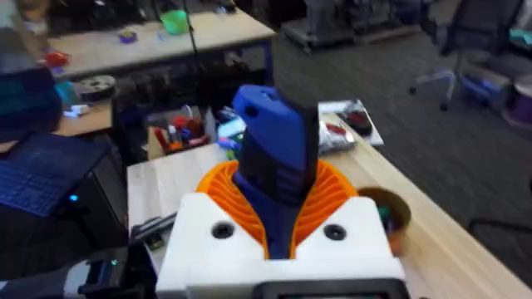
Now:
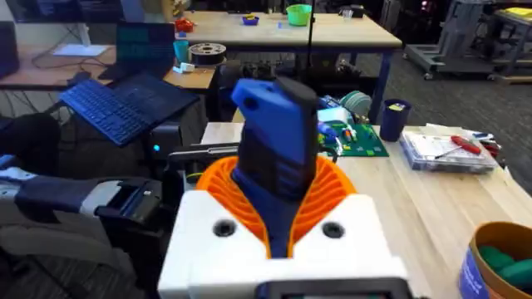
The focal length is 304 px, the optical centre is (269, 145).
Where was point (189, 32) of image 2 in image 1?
[66, 66]
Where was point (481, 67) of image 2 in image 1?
[346, 33]
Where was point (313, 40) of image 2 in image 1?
[198, 48]
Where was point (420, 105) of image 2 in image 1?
[307, 80]
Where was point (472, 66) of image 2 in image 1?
[339, 34]
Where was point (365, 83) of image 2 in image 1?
[256, 77]
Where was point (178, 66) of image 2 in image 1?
[69, 109]
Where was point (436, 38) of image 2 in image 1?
[303, 12]
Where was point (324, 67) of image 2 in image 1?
[216, 66]
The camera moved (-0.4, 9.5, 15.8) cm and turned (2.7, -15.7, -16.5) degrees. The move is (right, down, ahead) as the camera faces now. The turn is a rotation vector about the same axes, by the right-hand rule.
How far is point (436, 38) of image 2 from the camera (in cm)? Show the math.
Same point in image 1: (303, 12)
Lens distortion: small
Without the rotation = (303, 12) rotated by (-2.7, 15.7, 16.5) degrees = (428, 46)
Disparity in x = 428 - 436 = -8 px, too small to triangulate
Estimated depth ≈ 459.3 cm
